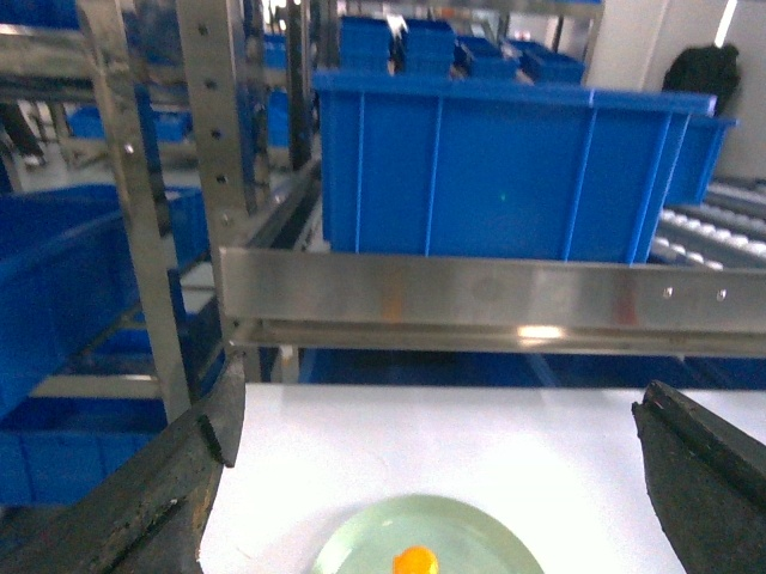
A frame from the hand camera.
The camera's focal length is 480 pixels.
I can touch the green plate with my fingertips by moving 54 mm right, 298 mm down and 156 mm forward.
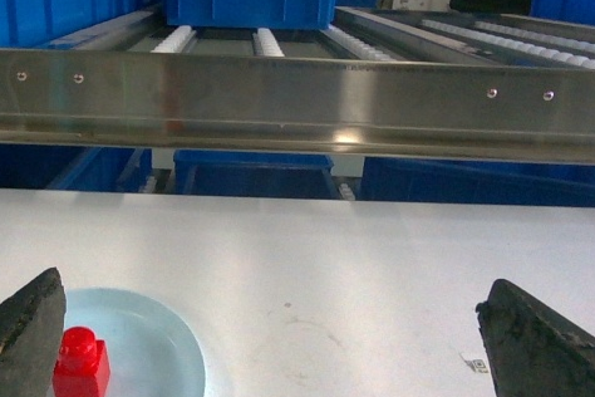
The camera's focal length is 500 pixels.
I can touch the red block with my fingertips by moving 110 mm left, 214 mm down and 145 mm forward.
